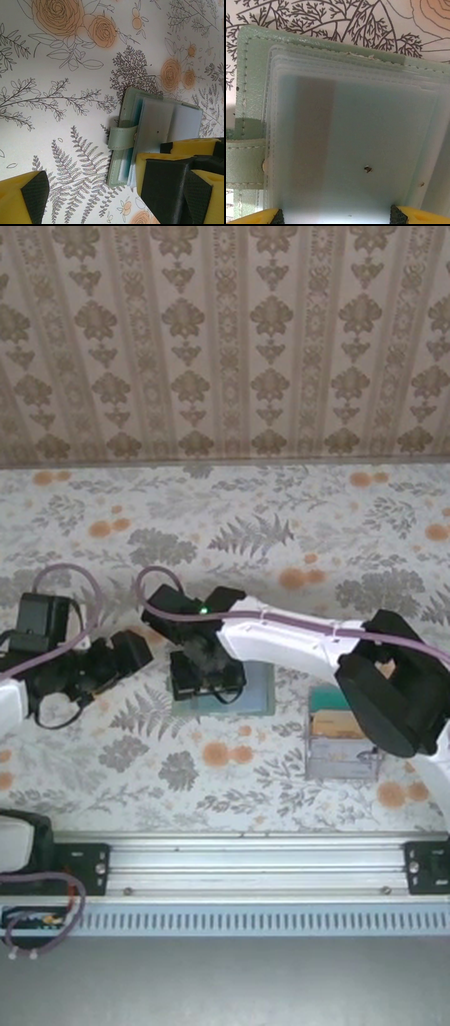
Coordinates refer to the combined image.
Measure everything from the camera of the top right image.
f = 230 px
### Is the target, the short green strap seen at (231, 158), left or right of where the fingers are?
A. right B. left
B.

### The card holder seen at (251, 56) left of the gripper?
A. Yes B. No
A.

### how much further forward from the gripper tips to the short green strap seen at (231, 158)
5 millimeters.

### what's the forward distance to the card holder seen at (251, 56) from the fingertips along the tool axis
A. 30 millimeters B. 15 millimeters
B.

